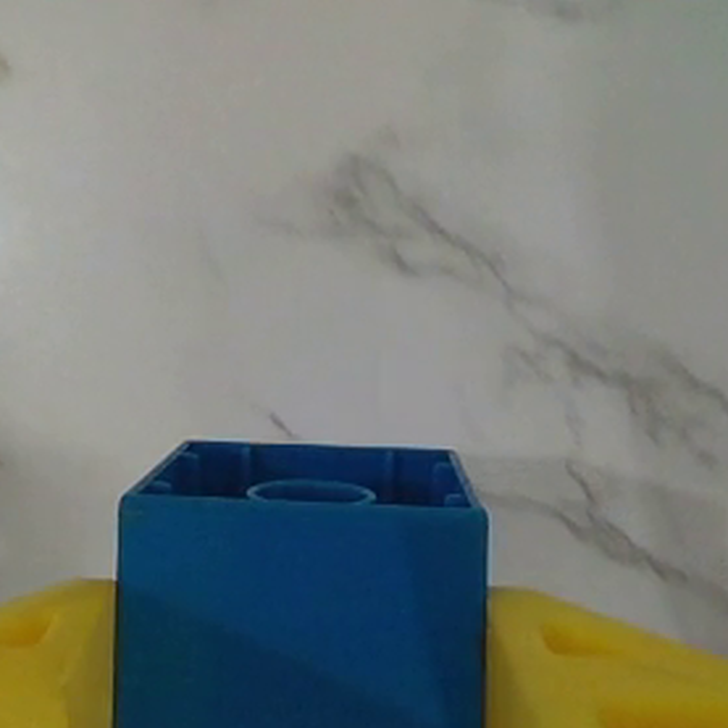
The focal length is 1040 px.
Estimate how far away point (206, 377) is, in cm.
15.2
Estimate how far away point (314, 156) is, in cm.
15.3
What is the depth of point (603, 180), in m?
0.15
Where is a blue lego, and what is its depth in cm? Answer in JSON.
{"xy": [300, 582], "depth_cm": 8.4}
